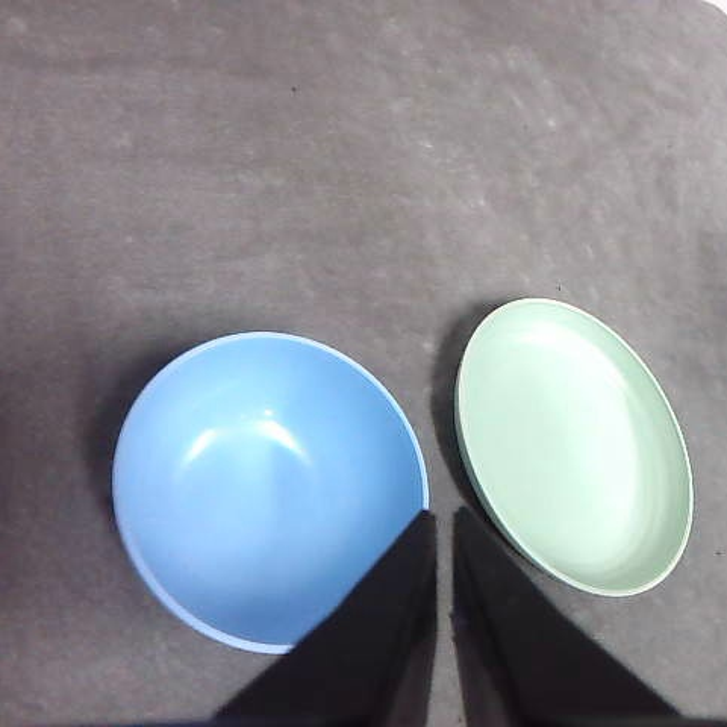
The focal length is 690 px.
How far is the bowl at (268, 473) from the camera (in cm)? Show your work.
Real size ≈ 13.8 cm
Opposite edges: (153, 593), (359, 365)
Size in pixels = sqrt((359 - 153)^2 + (593 - 365)^2) = 307 px
Depth = focal length * real size / size in pixels = 690 * 13.8 / 307 = 31.0 cm
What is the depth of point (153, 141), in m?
0.384
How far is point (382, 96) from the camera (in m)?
0.510
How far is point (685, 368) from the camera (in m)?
0.587
